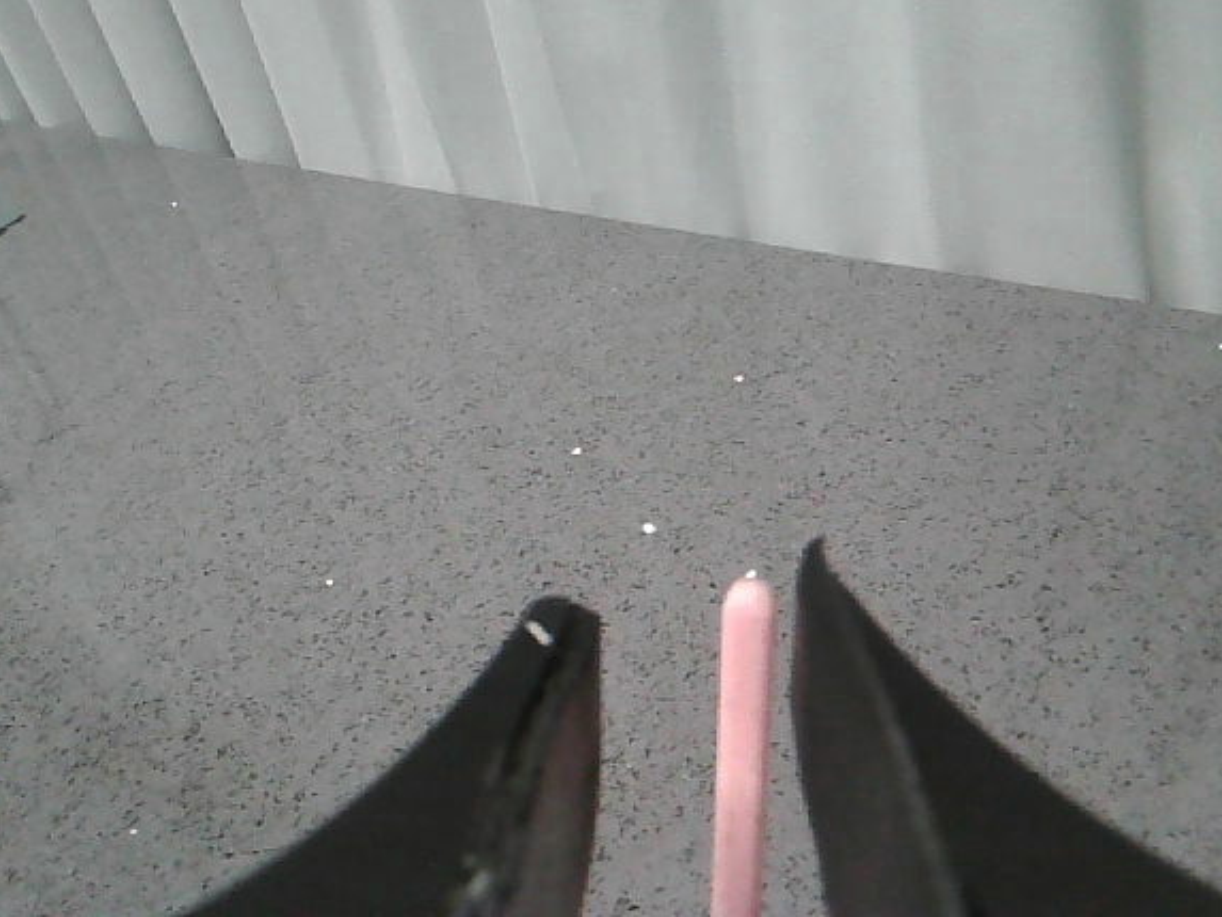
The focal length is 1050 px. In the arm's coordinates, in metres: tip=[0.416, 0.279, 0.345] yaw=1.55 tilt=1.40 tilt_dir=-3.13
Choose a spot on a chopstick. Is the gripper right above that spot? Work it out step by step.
Chopstick: at (745, 728)
Where the gripper would land: (752, 898)
Offset right in the picture ≈ 0.003 m
Offset up in the picture ≈ 0.011 m
Picture right, in the arm's axes = (cos(yaw), sin(yaw)) = (cos(1.55), sin(1.55)) = (0.021, 1.000)
Picture up, in the arm's axes = (-sin(yaw), cos(yaw)) = (-1.000, 0.021)
Move = offset right × picture right + offset up × picture up = 0.003 × (0.021, 1.000) + 0.011 × (-1.000, 0.021) = (-0.011, 0.003) m
New position = tip + move = (0.416, 0.279) + (-0.011, 0.003) = (0.405, 0.282) m
Length of the move = √((-0.011)² + 0.003²) = 0.011 m
Lined up (within 0.02 m)? 0.011 < 0.02, so yes
